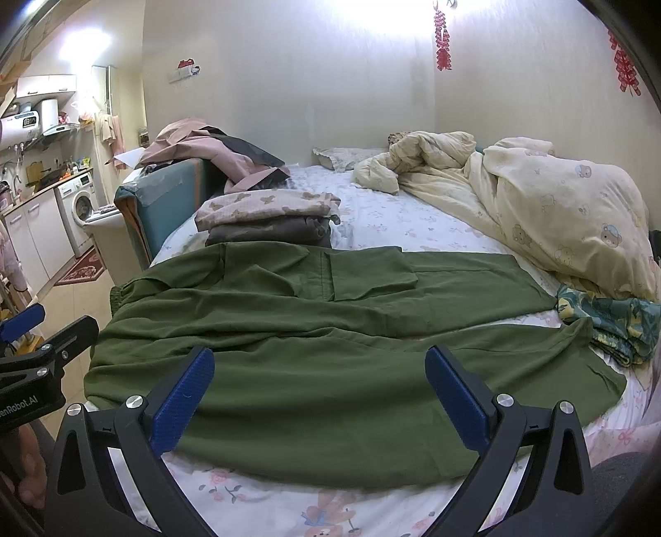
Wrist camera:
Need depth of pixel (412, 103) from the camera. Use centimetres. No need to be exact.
142
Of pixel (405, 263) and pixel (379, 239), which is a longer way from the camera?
pixel (379, 239)
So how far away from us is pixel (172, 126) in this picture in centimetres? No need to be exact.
118
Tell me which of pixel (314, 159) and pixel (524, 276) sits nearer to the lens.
pixel (524, 276)
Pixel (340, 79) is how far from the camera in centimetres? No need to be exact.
130
